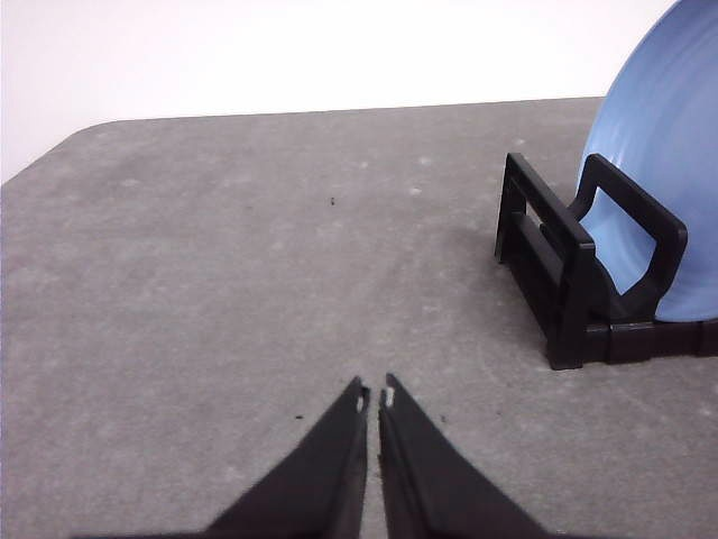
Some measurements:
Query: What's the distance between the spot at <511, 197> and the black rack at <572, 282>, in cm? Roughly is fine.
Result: 11 cm.
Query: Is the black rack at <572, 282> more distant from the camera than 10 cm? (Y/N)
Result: Y.
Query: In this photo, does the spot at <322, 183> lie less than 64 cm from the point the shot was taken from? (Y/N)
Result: Y.
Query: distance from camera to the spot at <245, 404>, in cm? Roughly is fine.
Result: 27 cm.
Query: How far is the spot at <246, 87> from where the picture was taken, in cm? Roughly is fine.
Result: 68 cm.
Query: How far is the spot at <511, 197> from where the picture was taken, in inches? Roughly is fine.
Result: 14 in.
